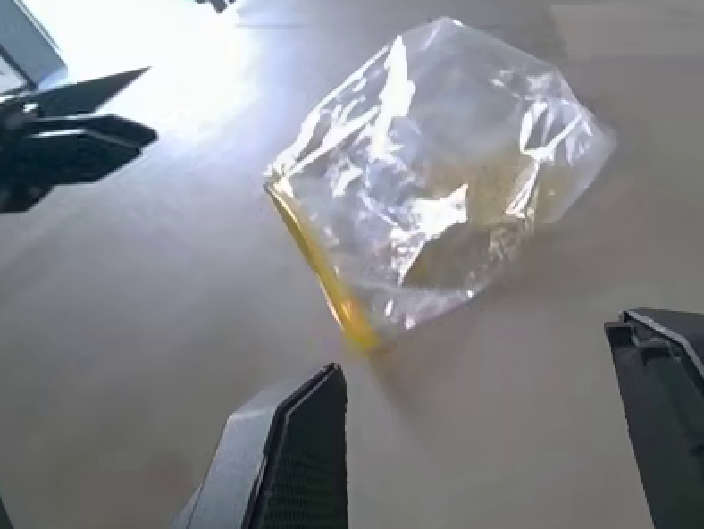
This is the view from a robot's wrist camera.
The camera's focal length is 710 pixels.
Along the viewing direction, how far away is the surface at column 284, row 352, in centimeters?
32.3
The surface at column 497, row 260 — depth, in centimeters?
29.6
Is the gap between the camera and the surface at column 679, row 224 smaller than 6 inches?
no
